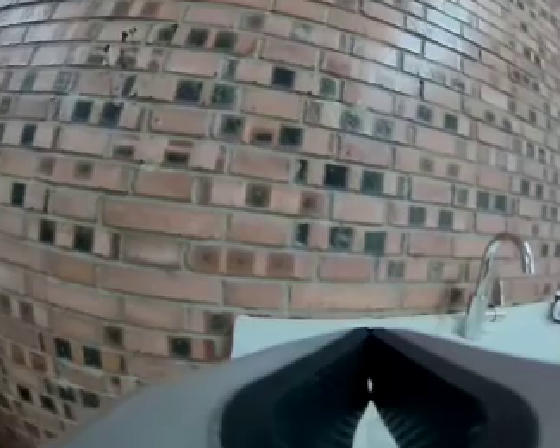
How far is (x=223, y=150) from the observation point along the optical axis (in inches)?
18.80

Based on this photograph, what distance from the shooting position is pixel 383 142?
0.485m

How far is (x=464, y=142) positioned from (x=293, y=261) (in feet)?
1.580

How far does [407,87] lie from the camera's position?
18.84 inches

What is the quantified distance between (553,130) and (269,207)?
2.994 feet

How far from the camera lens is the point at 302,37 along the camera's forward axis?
0.467 metres

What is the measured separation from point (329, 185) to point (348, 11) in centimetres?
40.9

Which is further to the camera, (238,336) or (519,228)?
(519,228)

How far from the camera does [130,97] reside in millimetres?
465

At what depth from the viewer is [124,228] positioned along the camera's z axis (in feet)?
1.574

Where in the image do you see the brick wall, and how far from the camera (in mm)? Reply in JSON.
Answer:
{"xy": [226, 111], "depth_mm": 473}

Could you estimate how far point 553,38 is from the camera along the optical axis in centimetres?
47.4

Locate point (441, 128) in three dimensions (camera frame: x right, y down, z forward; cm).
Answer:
(35.9, -22.0, 48.6)

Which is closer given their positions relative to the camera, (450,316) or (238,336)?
(238,336)

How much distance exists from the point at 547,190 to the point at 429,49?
56.0 cm

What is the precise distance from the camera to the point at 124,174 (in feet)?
1.555

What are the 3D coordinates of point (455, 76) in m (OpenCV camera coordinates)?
(0.414, -0.369, 0.479)

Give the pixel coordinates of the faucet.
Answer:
(491, 281)
